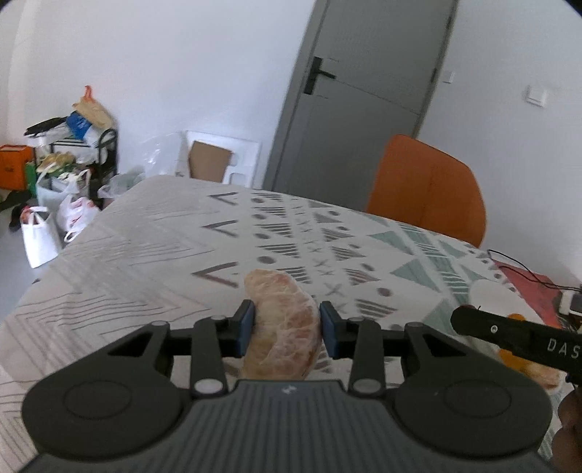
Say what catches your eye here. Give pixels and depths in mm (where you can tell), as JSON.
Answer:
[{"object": "large pale pink pomelo segment", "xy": [282, 327], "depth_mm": 125}, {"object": "rack", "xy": [109, 154], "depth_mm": 1346}, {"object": "grey door", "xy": [359, 105], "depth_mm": 1435}, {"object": "red mat", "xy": [527, 287]}, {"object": "patterned tablecloth", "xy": [153, 254], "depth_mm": 245}]

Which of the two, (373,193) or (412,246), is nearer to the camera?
(412,246)

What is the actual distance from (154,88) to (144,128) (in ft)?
0.86

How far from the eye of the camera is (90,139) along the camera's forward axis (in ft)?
3.75

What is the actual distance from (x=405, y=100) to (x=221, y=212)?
160.4 cm

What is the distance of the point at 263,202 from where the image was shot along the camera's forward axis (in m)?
0.40

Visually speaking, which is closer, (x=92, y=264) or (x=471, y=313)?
(x=471, y=313)

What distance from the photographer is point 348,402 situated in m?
0.05

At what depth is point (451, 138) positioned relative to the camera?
4.046 ft

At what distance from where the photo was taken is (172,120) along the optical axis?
4.562 ft

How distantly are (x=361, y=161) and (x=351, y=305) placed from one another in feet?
5.07

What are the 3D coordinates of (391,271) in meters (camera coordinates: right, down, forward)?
(0.133, 0.037, 0.332)

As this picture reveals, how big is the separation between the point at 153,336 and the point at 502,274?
0.58 meters

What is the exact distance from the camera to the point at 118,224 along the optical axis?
268 mm

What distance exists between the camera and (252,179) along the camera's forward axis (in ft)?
5.36

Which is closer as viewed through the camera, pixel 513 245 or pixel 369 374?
pixel 369 374

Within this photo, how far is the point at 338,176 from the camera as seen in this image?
5.485 ft

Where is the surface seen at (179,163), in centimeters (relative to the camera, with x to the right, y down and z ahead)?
(-59.8, -44.3, 136.1)
